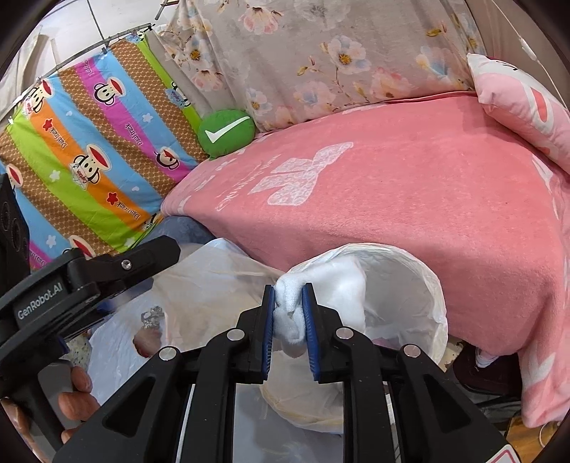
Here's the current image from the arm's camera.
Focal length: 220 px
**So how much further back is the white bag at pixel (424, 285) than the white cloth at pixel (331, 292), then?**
97 mm

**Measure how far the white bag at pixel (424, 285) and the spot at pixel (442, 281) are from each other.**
53 mm

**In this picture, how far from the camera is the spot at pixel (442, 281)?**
244 mm

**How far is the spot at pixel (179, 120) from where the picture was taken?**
1065 mm

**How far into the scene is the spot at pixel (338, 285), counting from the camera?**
128 mm

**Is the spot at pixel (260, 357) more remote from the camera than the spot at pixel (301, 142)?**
no

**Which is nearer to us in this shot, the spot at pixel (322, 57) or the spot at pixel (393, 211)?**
the spot at pixel (393, 211)

